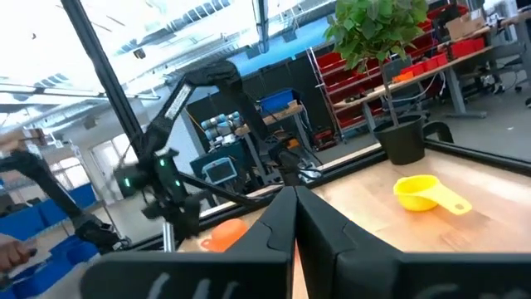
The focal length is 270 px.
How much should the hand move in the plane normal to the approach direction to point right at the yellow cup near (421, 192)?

234 millimeters to the right, 154 millimeters down

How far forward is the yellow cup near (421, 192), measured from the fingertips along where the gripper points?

280 millimeters

